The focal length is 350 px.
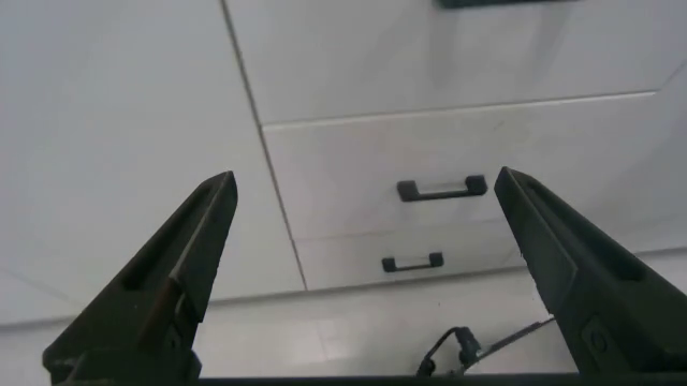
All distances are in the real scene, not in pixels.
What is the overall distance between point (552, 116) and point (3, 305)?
2.552 ft

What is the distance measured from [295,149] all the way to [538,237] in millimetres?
253

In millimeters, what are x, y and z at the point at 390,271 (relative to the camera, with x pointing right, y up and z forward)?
(80, -127, 596)

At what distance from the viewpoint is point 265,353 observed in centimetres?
68.8

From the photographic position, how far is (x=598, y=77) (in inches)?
11.94

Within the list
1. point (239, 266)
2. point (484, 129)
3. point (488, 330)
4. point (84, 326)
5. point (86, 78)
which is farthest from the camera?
point (488, 330)

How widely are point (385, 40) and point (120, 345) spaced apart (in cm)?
24.0

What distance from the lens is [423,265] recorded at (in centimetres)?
59.7

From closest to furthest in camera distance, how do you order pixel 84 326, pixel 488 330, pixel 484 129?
pixel 84 326
pixel 484 129
pixel 488 330

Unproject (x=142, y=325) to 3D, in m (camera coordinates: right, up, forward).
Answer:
(-0.040, -0.026, 0.069)

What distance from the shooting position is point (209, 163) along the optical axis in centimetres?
32.7

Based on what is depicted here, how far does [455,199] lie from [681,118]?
0.797 ft

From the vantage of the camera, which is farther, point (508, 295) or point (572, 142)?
point (508, 295)

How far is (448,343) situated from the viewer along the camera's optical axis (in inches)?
27.04

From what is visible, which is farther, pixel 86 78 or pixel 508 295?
pixel 508 295

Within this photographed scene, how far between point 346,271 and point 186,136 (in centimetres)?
37.1

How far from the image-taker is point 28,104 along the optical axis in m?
0.250

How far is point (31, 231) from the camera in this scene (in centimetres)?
37.8

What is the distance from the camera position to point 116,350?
2.53 inches

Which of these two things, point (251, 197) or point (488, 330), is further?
point (488, 330)

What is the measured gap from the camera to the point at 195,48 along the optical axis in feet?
0.764

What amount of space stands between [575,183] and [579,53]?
8.87 inches

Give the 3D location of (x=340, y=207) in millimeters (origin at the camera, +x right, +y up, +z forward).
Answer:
(-3, -12, 421)
